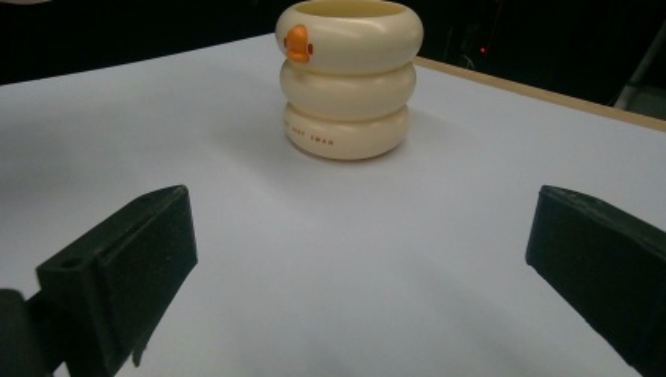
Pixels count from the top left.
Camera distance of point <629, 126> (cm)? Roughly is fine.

31 cm

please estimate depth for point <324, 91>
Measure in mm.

221 mm

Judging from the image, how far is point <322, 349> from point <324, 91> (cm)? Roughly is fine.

15 cm

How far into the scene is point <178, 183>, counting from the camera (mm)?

235 mm

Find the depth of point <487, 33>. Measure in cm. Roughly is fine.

171 cm

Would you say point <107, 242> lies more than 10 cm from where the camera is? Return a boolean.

false

